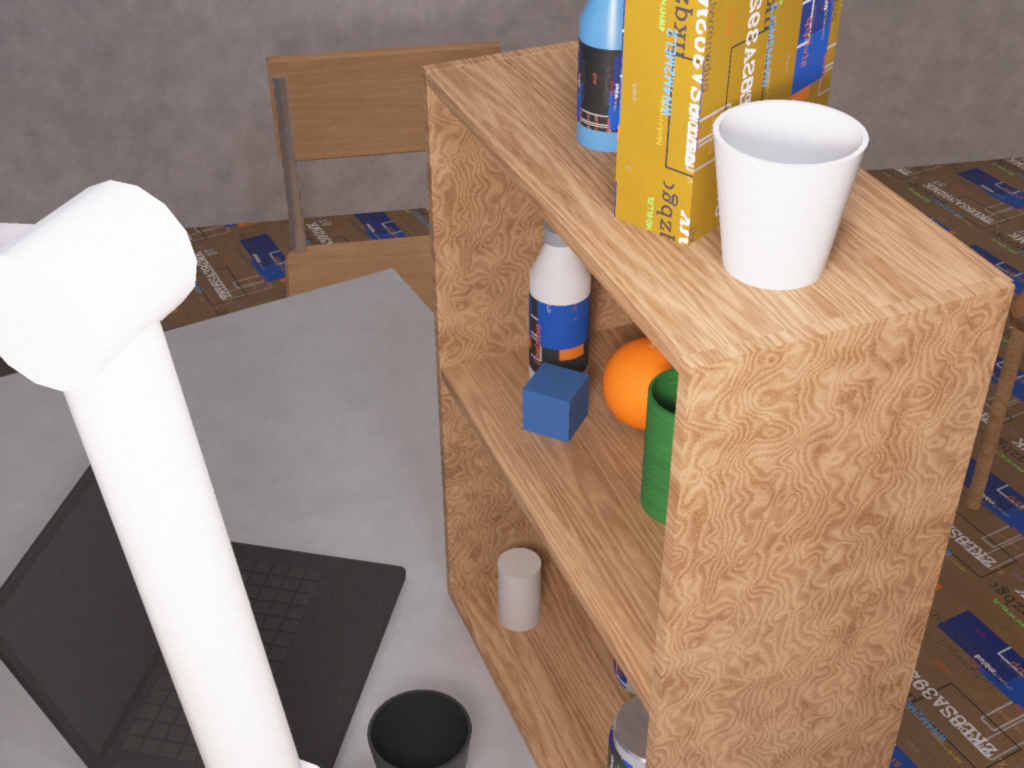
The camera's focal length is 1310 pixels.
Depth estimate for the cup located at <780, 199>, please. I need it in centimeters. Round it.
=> 73 centimetres
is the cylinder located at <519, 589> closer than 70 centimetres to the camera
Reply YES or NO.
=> NO
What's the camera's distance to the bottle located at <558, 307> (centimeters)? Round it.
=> 113 centimetres
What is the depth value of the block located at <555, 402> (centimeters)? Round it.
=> 110 centimetres
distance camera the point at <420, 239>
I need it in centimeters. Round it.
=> 258 centimetres
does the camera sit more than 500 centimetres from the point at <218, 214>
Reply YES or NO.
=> NO
